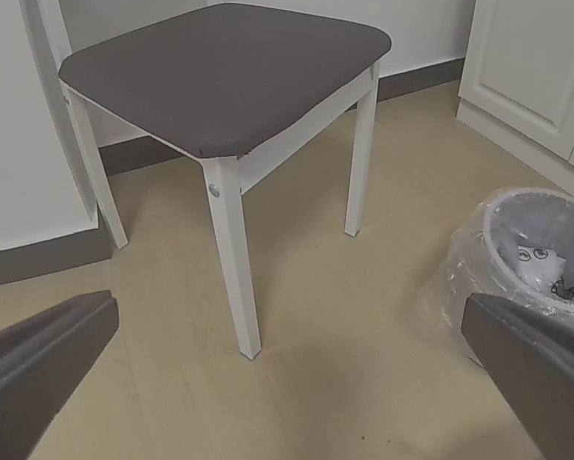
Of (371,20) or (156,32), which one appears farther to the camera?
(371,20)

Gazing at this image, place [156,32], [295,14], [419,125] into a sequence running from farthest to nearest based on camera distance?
[419,125] → [295,14] → [156,32]

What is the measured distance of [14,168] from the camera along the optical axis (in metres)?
0.562

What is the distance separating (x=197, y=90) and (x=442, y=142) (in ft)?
2.872

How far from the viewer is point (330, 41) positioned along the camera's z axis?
18.78 inches

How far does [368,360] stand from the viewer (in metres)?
0.636

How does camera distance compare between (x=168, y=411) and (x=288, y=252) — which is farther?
(x=288, y=252)

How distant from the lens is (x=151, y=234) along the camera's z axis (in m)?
0.822

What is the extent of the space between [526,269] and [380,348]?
0.268 metres

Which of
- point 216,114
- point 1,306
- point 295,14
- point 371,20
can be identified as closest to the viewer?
point 216,114

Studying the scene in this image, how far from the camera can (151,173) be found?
96.1 cm

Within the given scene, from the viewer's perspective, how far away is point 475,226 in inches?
20.14

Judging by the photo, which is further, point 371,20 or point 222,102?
point 371,20

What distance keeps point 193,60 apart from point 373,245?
0.530 meters

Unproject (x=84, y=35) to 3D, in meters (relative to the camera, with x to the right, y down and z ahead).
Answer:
(-0.443, -0.392, 0.681)

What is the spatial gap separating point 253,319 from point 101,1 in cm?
68.9

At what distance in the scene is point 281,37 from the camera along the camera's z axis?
0.492 meters

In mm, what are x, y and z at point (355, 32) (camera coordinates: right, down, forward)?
(104, -287, 506)

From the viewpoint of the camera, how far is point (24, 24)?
42.1 cm

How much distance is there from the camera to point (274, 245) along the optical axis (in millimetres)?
807

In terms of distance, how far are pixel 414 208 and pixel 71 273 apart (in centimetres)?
75.7

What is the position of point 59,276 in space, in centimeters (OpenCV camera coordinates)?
(-46.0, 11.6, 73.4)

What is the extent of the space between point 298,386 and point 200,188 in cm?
51.9
